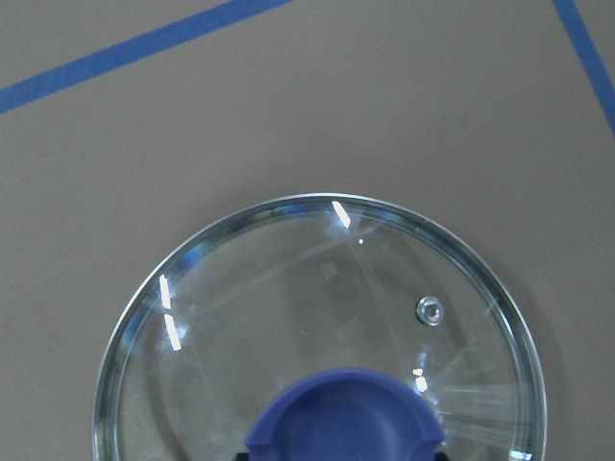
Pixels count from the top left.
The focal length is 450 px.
The camera is separated from the spot at <514, 192> by 20.8cm.
The camera is separated from the spot at <515, 147> by 20.8cm.
The camera is separated from the spot at <612, 345> by 20.9cm.
The camera is separated from the spot at <276, 217> by 20.8cm.
The camera is separated from the spot at <406, 391> by 14.2cm.
The camera is separated from the spot at <374, 424> by 14.3cm.
Relative to the camera, the spot at <49, 400> sits at a depth of 19.2cm.
Taking depth into account, the spot at <515, 147> and the spot at <406, 391> are 13.0cm apart.
